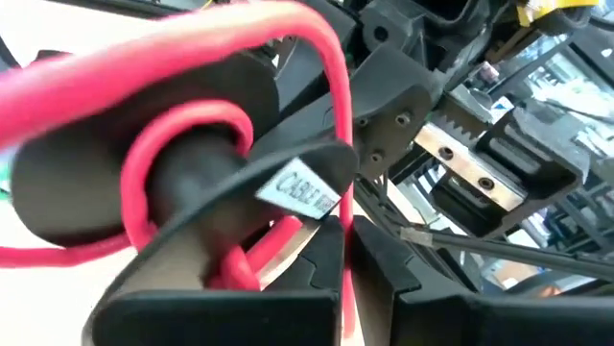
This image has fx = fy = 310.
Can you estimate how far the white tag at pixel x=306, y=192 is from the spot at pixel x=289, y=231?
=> ~0.01 meters.
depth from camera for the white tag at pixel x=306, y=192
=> ~0.07 meters.
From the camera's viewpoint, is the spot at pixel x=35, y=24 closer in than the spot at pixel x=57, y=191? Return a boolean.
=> False
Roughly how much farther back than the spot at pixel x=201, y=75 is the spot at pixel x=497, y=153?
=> ~0.06 meters.
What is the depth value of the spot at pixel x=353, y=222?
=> ~0.10 meters.
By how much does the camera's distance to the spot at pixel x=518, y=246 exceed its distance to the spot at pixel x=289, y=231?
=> ~0.38 meters.
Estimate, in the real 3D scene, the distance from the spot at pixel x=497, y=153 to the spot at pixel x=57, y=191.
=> ~0.14 meters.
